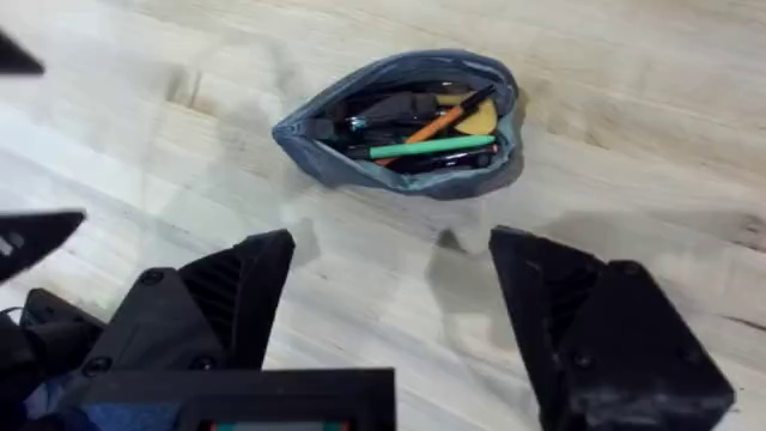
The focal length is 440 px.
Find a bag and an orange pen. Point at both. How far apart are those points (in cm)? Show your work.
Bag: pixel (443, 65), depth ≈ 35.5 cm
Orange pen: pixel (461, 109), depth ≈ 38.9 cm
Gap across the image ≈ 3.5 cm
Depth gap = 38.9 − 35.5 = 3.4 cm
Straight-line distance = √(gap across the image² + depth gap²) = √(3.5² + 3.4²) = 4.9 cm
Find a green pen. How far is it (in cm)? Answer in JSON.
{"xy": [472, 141], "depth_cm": 39.3}
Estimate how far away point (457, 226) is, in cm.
42.7
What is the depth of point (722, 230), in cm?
36.4
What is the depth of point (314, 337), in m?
0.47
